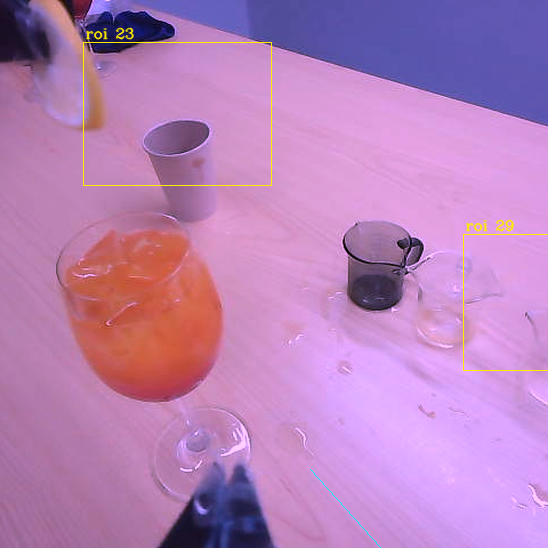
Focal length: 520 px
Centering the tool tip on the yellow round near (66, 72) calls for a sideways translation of 0.078 meters to the left.
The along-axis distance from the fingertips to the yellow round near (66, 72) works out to 0.155 meters.
